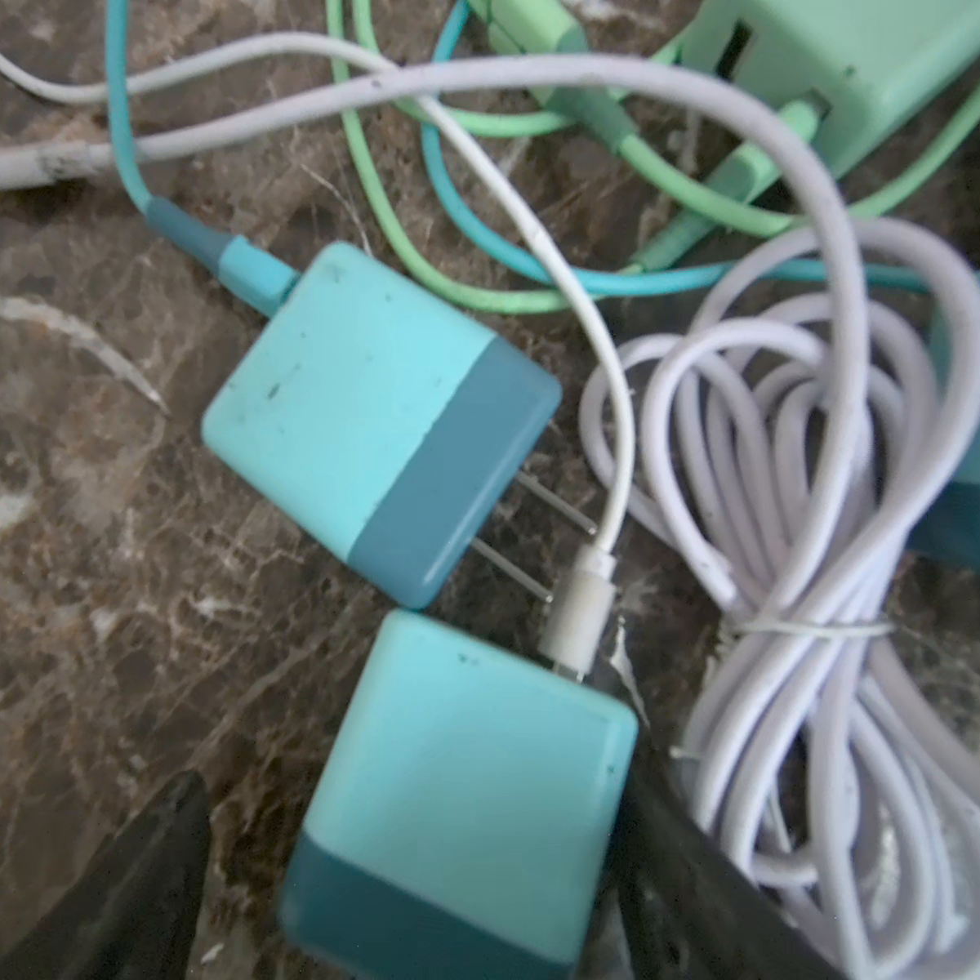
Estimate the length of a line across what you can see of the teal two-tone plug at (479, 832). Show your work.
Actual size ≈ 4.1 cm
Edges: (323, 771), (599, 880)
Size in the image = √((599 - 323)² + (880 - 771)²) = 297 px
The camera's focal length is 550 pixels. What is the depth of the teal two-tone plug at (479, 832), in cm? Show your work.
Distance from the camera = focal length × actual size / size in the image = 550 × 4.1 / 297 = 7.6 cm
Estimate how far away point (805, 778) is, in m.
0.098
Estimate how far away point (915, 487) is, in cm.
8.1
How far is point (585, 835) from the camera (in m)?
0.077
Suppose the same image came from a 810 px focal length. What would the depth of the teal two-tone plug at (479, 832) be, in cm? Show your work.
Distance from the camera = focal length × actual size / size in the image = 810 × 4.1 / 297 = 11.2 cm
